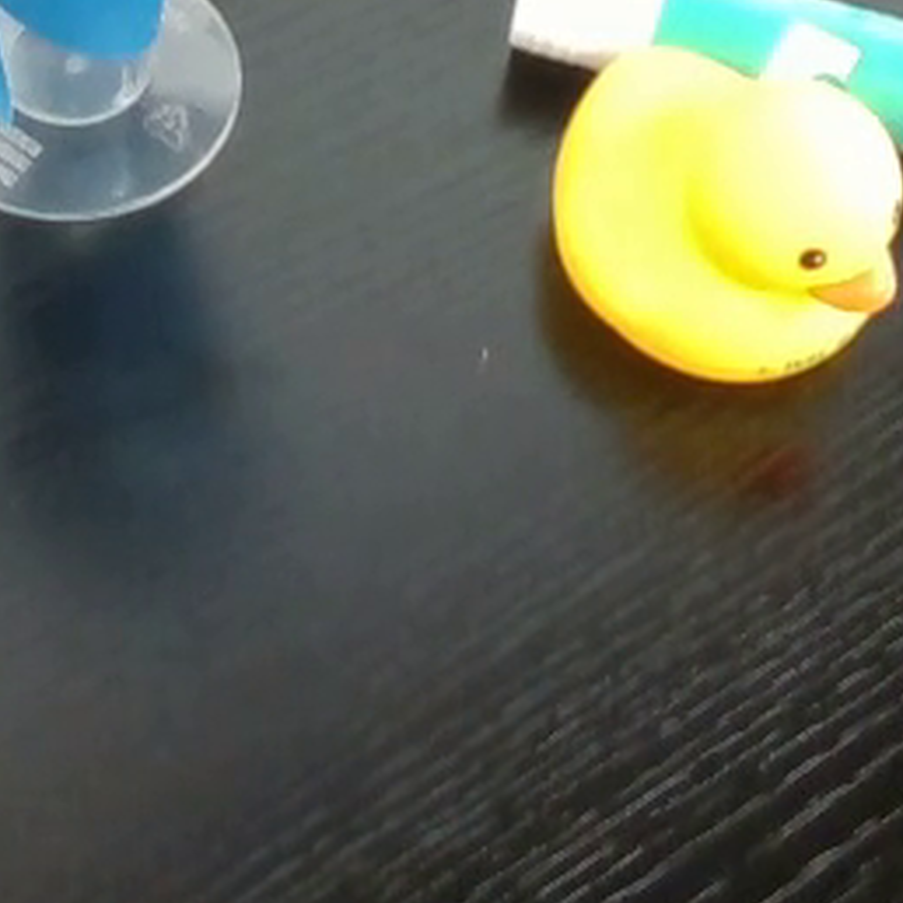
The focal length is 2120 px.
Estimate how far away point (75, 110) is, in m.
0.327
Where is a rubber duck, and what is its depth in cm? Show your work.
Pixel: (733, 204)
Edge pixels: (553, 184), (892, 257)
Span in the image = sqrt((892 - 553)^2 + (257 - 184)^2) = 347 px
True span: about 5.1 cm
Depth = focal length * true span / span in the image = 2120 * 5.1 / 347 = 31.2 cm
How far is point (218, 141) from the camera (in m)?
0.334
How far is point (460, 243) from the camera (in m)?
0.325
